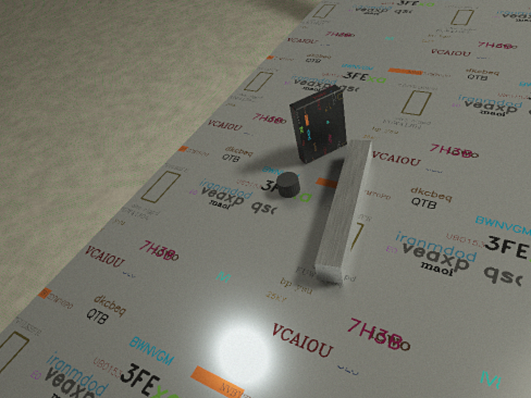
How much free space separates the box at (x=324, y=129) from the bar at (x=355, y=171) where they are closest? 0.019 m
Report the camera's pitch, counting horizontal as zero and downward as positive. 44°
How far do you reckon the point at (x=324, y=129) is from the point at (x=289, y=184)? 0.069 m
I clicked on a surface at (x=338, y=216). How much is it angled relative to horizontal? 0°
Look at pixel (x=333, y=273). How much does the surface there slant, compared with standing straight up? 0°
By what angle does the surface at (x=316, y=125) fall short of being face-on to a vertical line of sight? 90°
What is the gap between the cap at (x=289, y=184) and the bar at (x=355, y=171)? 0.041 m
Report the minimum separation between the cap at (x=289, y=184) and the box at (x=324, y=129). 0.028 m
